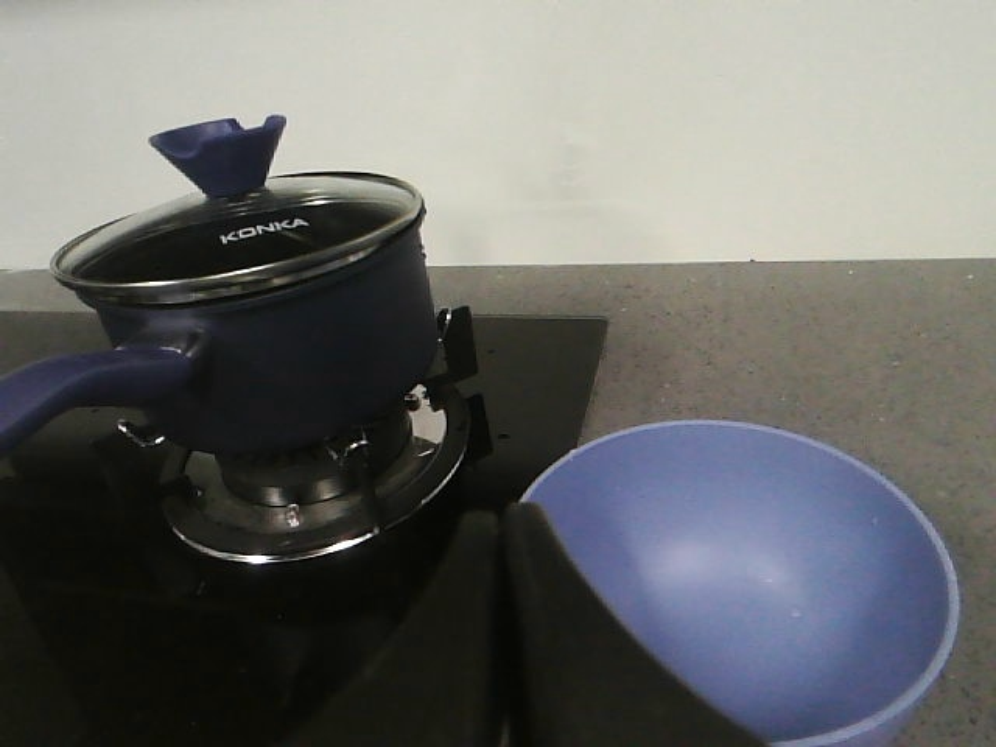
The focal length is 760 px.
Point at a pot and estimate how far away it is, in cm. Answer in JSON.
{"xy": [265, 304], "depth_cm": 31.9}
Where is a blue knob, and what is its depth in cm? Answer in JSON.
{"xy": [223, 156], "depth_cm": 36.4}
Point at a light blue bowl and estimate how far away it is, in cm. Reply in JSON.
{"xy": [763, 561], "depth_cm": 32.9}
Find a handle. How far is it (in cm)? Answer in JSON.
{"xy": [136, 374], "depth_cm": 28.4}
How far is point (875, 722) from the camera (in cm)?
20.5
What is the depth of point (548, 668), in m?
0.07
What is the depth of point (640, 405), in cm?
46.9
